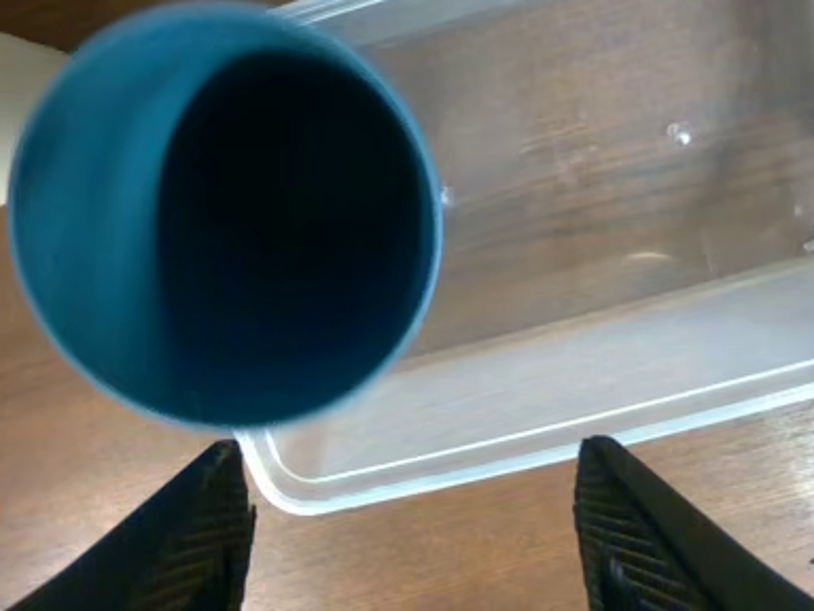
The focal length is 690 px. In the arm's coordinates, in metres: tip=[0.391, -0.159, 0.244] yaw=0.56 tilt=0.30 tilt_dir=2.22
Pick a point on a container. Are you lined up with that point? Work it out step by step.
Container: pixel (749, 113)
Where the gripper would land: (431, 219)
Offset right in the picture ≈ 0.154 m
Offset up in the picture ≈ 0.055 m
Picture right, in the arm's axes = (cos(yaw), sin(yaw)) = (cos(0.56), sin(0.56)) = (0.847, 0.531)
Picture up, in the arm's axes = (-sin(yaw), cos(yaw)) = (-0.531, 0.847)
Move = offset right × picture right + offset up × picture up = 0.154 × (0.847, 0.531) + 0.055 × (-0.531, 0.847) = (0.101, 0.128) m
New position = tip + move = (0.391, -0.159) + (0.101, 0.128) = (0.492, -0.031) m
Length of the move = √(0.101² + 0.128²) = 0.163 m
Lined up (within 0.02 m)? 0.163 ≥ 0.02, so no
